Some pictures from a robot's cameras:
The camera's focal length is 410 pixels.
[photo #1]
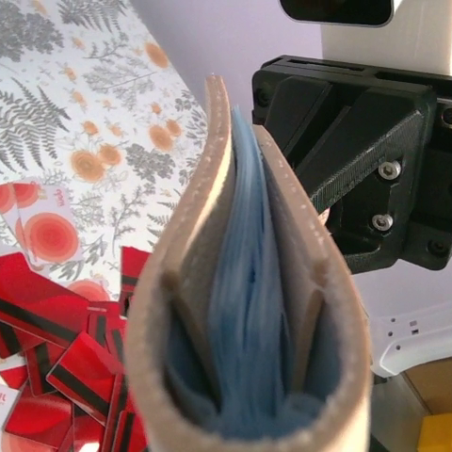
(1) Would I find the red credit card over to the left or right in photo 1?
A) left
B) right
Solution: A)
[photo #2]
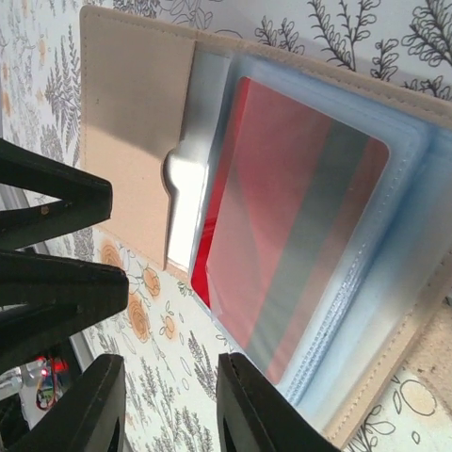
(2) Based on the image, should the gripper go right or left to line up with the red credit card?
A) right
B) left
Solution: A)
